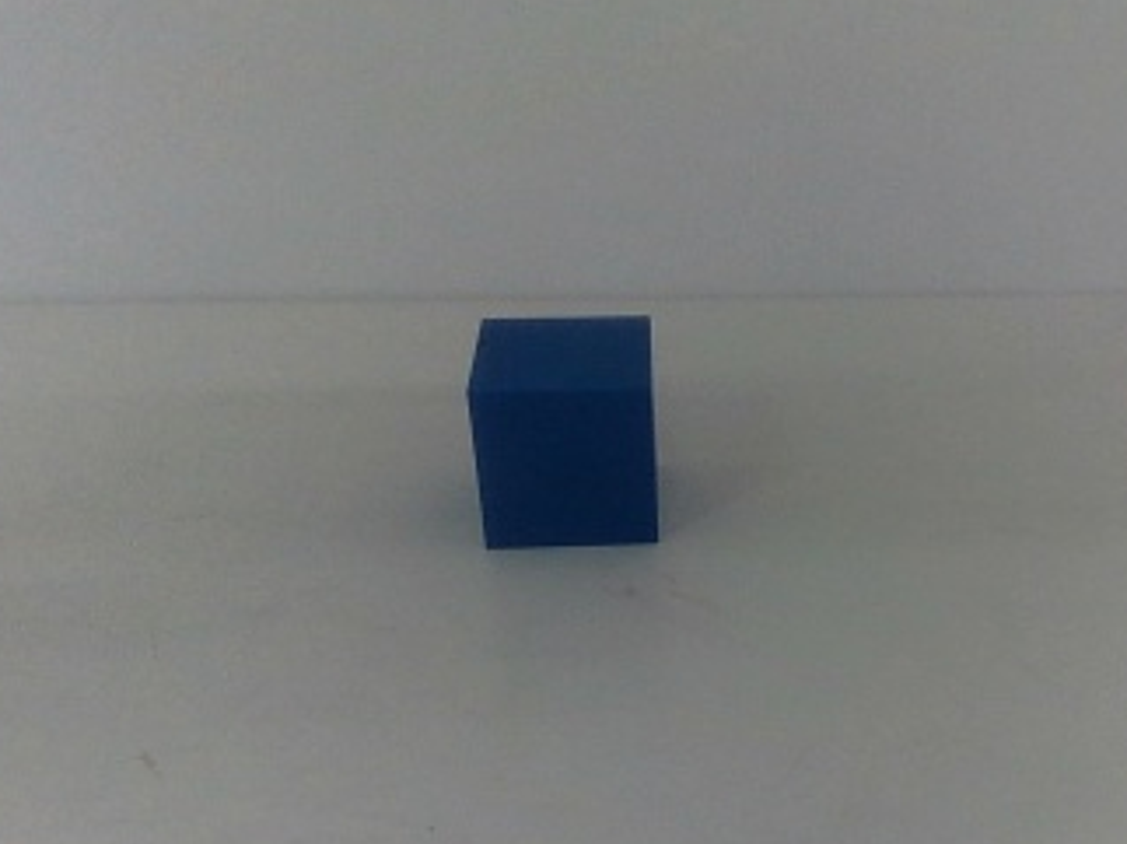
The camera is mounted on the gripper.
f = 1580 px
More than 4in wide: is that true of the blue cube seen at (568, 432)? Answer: No
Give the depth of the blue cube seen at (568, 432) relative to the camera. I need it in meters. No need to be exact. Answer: 0.45m
